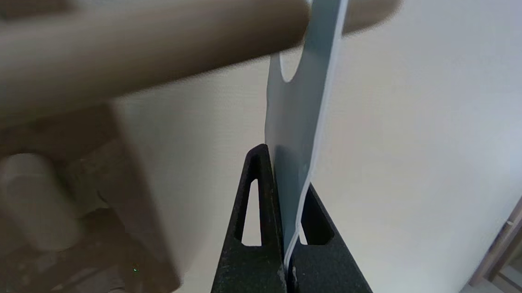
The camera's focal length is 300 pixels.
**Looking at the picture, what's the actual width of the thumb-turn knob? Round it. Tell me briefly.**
Just about 2 centimeters.

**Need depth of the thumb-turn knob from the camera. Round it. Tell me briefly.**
12 centimeters from the camera.

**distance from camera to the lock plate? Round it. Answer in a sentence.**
I'd estimate 13 centimeters.

